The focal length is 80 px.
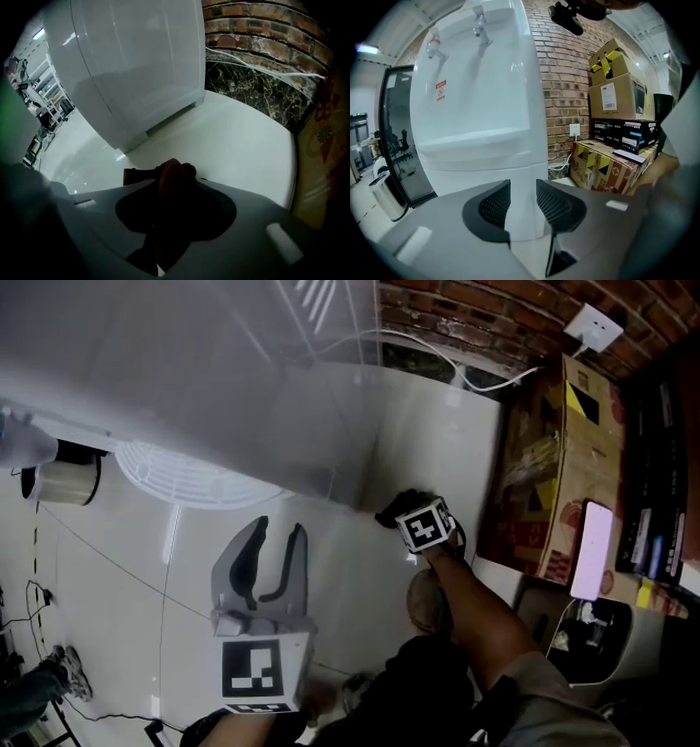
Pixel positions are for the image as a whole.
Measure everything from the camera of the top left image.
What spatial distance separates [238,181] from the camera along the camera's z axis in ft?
0.362

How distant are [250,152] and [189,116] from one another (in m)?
0.169

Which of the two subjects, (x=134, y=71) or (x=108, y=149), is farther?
(x=108, y=149)

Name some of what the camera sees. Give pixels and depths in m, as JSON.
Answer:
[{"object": "white floor", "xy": [247, 137], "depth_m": 0.157}]

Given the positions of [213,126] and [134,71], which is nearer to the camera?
[134,71]

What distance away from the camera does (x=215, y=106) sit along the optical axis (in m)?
0.240

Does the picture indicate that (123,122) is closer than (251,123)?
Yes

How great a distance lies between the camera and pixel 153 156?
0.158 m

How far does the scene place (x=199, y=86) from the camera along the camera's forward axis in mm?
201

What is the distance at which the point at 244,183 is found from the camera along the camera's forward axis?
4.14 inches

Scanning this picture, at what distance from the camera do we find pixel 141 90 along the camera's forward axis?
11.7 cm

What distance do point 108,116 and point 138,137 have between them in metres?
0.073

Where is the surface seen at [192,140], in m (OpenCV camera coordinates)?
(0.035, 0.004, 0.172)

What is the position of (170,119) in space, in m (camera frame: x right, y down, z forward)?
(-0.014, -0.053, 0.222)

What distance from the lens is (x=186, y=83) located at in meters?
0.168

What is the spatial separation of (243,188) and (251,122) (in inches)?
7.02

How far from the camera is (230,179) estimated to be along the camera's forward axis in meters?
0.116

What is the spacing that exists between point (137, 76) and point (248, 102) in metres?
0.334
